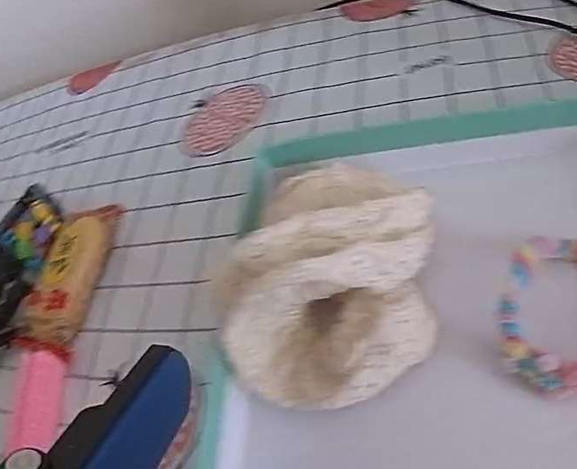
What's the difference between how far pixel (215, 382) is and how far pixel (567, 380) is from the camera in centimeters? by 4.0 cm
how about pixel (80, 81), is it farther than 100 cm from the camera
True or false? False.
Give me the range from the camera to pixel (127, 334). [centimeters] I'd estimate 28.7 cm.
